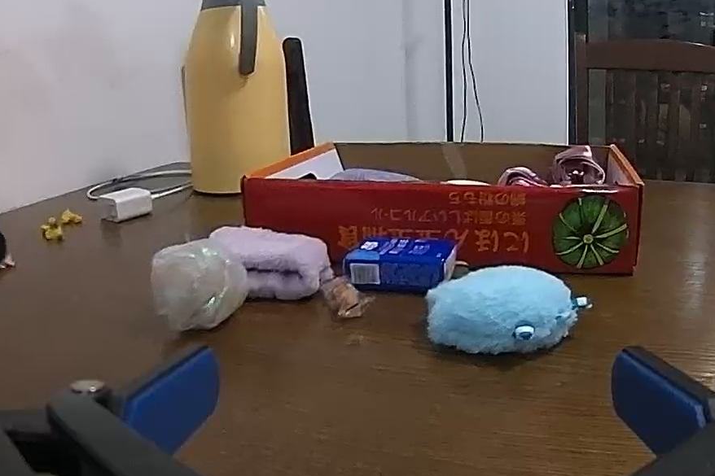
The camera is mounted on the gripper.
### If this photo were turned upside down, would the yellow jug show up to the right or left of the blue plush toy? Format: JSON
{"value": "right"}

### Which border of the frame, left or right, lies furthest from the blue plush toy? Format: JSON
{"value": "left"}

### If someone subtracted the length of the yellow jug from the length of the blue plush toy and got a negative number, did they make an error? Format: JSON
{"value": "no"}

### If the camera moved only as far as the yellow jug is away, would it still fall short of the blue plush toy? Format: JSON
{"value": "no"}

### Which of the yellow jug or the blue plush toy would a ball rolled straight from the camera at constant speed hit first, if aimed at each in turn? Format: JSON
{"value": "the blue plush toy"}

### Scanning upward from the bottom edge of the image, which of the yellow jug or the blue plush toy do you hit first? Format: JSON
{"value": "the blue plush toy"}

